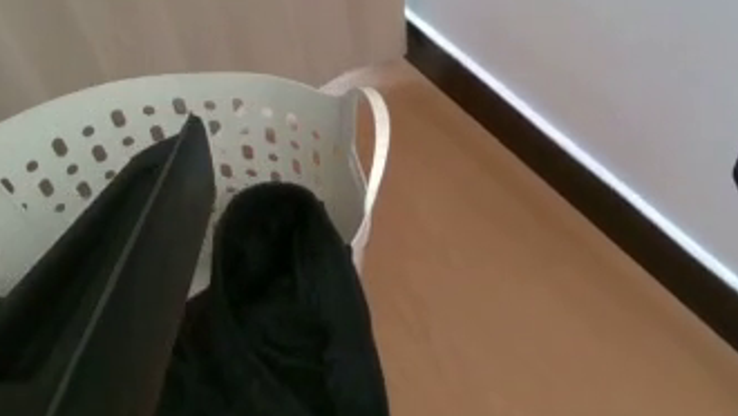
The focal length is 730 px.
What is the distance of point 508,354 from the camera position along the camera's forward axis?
901mm

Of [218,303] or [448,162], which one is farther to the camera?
[448,162]

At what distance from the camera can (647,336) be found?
0.895 m

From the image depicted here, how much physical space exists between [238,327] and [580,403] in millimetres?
483

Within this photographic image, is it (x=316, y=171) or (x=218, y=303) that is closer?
(x=218, y=303)

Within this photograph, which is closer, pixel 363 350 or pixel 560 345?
pixel 363 350

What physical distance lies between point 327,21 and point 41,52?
1.402 feet

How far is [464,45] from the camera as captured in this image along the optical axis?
1158 millimetres

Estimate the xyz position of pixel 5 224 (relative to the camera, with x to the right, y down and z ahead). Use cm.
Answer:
(-36.6, 1.7, 76.2)

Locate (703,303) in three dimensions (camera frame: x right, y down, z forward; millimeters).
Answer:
(428, 122, 902)

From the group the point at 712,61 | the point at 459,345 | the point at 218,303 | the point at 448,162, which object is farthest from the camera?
the point at 448,162

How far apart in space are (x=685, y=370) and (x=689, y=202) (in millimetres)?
207

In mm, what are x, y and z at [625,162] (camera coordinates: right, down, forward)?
(347, -62, 959)

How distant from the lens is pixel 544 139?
3.460 ft

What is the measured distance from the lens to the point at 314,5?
1.120 metres

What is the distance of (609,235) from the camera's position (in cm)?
99.9

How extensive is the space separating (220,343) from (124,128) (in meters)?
0.397

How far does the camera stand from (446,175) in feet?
3.624

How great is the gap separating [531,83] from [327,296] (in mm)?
624

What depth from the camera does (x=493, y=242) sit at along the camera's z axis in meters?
1.013

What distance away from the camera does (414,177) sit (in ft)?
3.631

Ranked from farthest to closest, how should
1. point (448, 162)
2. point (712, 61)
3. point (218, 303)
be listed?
point (448, 162)
point (712, 61)
point (218, 303)

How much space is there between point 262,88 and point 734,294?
0.622 m
